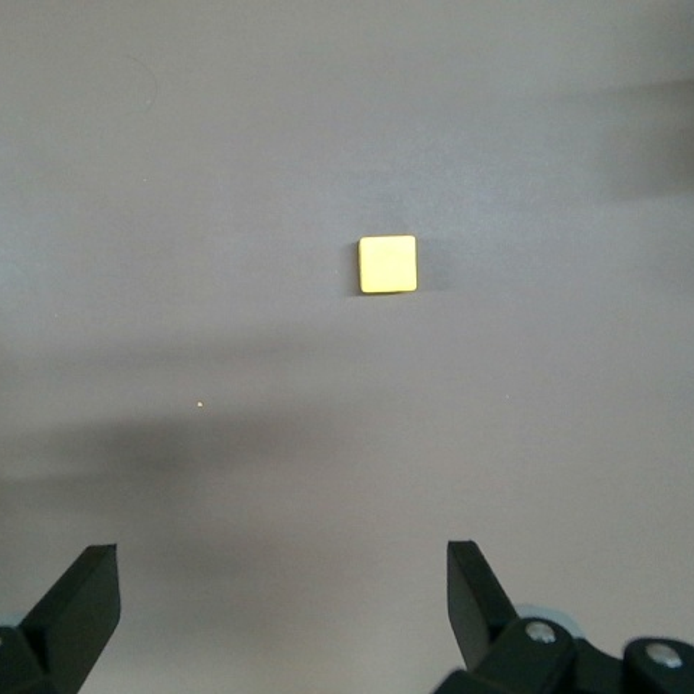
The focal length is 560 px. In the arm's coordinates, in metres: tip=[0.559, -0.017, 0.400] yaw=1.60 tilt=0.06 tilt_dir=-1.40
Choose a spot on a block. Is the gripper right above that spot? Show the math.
Block: pixel (388, 263)
Going straight down, the gripper lands at: (330, 358)
Offset right in the picture ≈ 0.054 m
Offset up in the picture ≈ 0.092 m
Picture right, in the arm's axes = (cos(yaw), sin(yaw)) = (cos(1.60), sin(1.60)) = (-0.029, 1.000)
Picture up, in the arm's axes = (-sin(yaw), cos(yaw)) = (-1.000, -0.029)
Move = offset right × picture right + offset up × picture up = 0.054 × (-0.029, 1.000) + 0.092 × (-1.000, -0.029) = (-0.094, 0.051) m
Target = tip + move = (0.559, -0.017) + (-0.094, 0.051) = (0.465, 0.034) m
Length of the move = √((-0.094)² + 0.051²) = 0.107 m
Lined up (within 0.02 m)? 0.107 ≥ 0.02, so no
